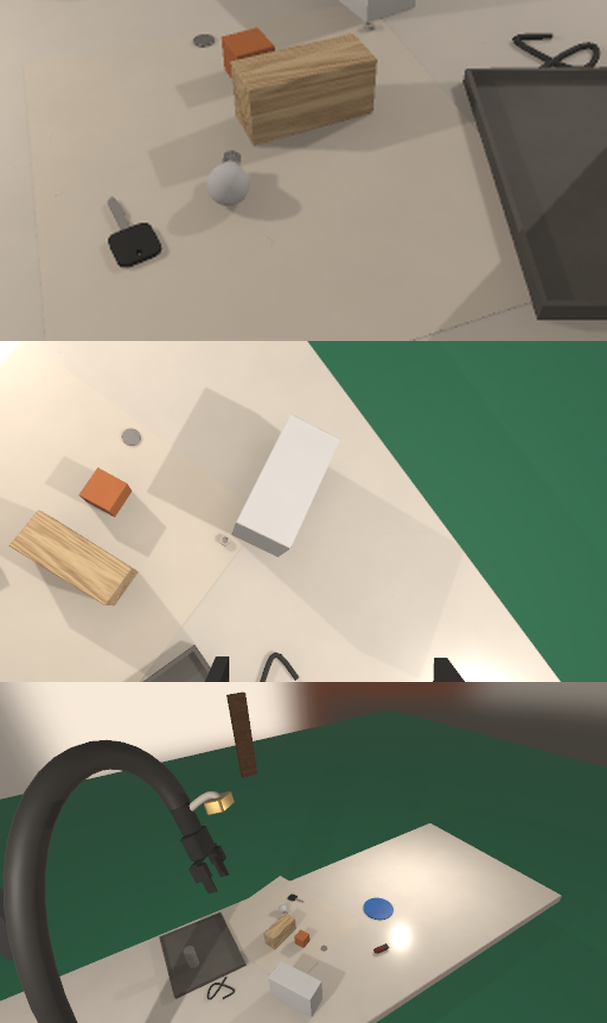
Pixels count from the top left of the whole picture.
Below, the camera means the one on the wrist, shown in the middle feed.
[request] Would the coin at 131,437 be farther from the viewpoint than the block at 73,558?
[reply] yes
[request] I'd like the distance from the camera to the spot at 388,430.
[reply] 60.5 inches
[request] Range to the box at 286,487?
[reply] 17.2 inches
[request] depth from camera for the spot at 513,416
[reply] 64.8 inches
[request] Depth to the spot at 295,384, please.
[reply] 21.4 inches
